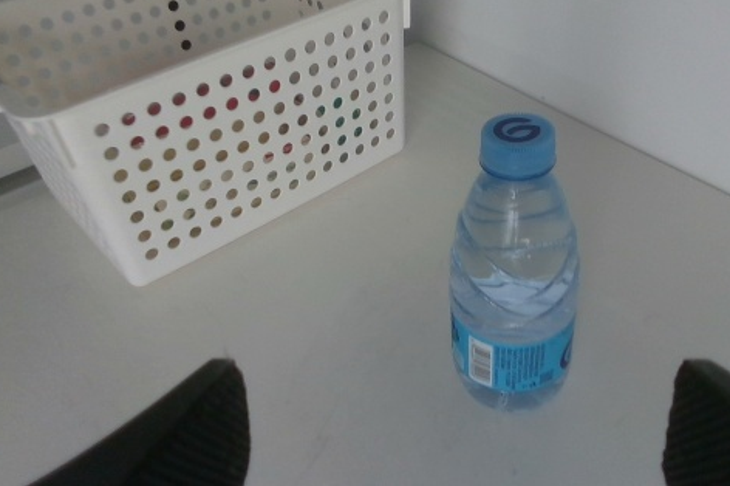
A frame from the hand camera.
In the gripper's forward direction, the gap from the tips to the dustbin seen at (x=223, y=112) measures 0.334m.
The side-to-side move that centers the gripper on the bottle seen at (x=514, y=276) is 0.032m to the right.
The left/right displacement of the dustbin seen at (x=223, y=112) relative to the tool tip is 0.134m to the left.
